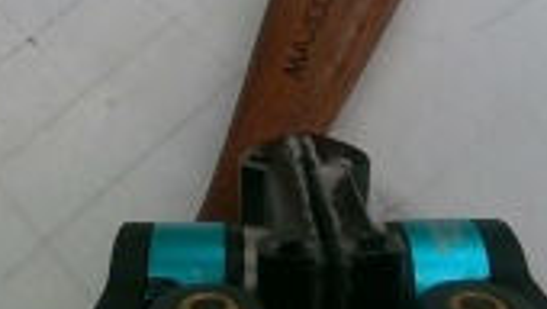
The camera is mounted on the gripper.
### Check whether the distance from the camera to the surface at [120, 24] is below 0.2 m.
yes

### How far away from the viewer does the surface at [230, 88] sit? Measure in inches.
5.2

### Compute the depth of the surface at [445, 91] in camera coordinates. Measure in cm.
12.8

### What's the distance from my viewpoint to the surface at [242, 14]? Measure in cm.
14.0

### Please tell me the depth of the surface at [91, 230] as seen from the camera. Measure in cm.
12.3

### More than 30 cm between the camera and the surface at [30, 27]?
no

